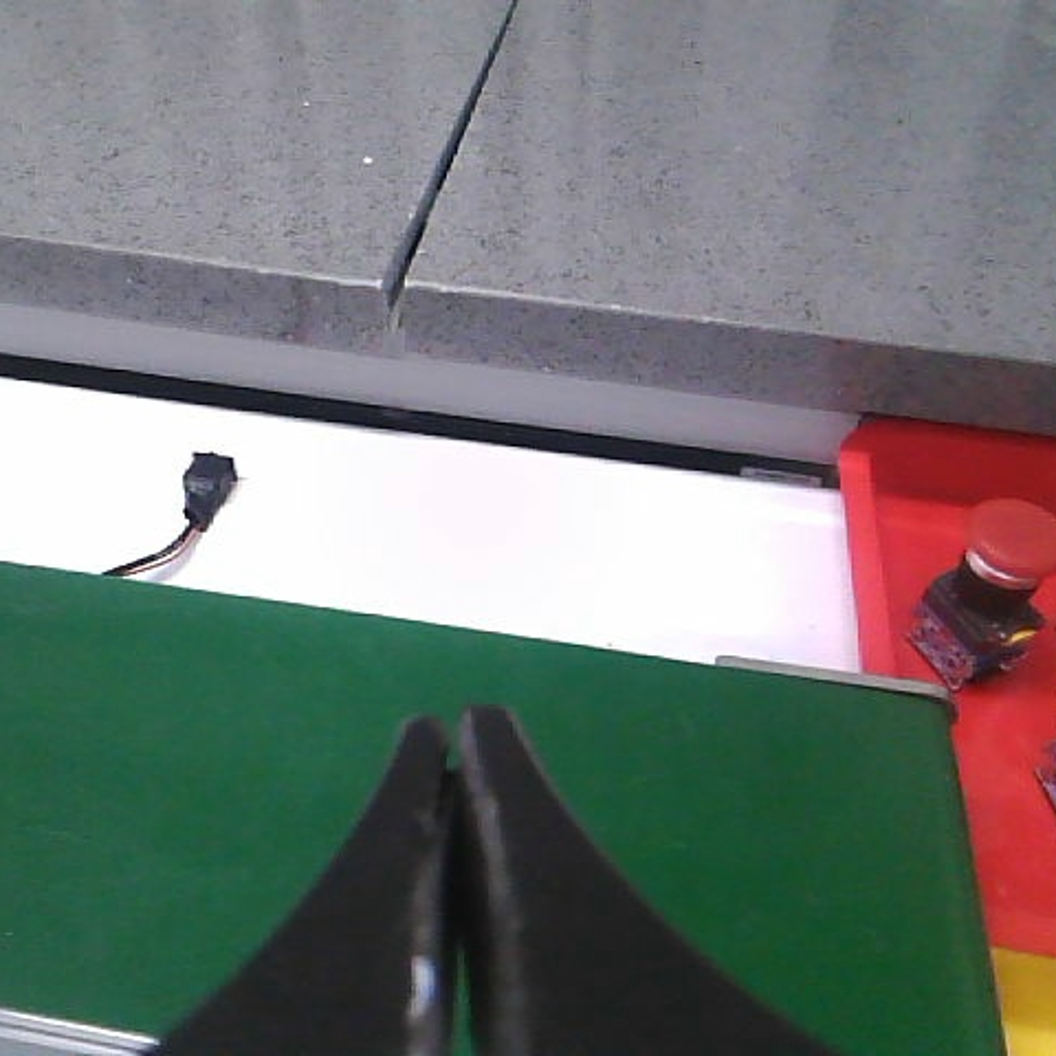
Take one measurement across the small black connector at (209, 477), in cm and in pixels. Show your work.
Physical size ~ 3.3 cm
Endpoints: (187, 515), (222, 456)
Size in pixels = sqrt((222 - 187)**2 + (515 - 456)**2) = 69 px
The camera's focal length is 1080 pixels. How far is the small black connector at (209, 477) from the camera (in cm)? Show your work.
Depth = focal length * physical size / size in pixels = 1080 * 3.3 / 69 = 51.7 cm
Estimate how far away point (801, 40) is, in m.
0.68
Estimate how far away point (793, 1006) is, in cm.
29.3
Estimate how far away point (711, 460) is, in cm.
54.3
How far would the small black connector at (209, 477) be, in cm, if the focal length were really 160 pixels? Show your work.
Depth = focal length * physical size / size in pixels = 160 * 3.3 / 69 = 7.7 cm
